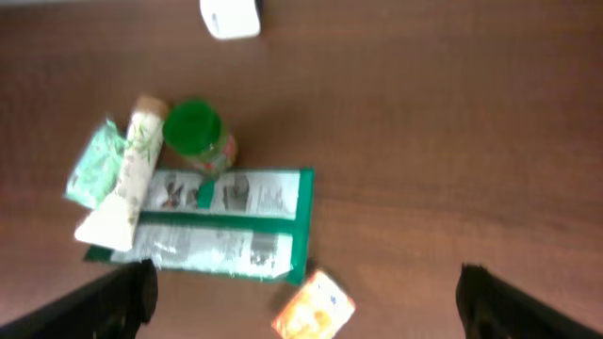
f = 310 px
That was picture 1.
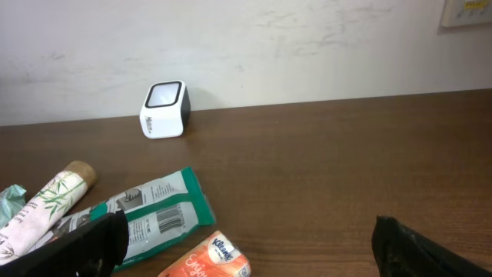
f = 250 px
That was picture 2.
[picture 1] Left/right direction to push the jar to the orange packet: right.
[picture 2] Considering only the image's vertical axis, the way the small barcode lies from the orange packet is up.
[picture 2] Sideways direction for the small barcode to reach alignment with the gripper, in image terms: right.
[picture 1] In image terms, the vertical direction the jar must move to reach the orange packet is down.
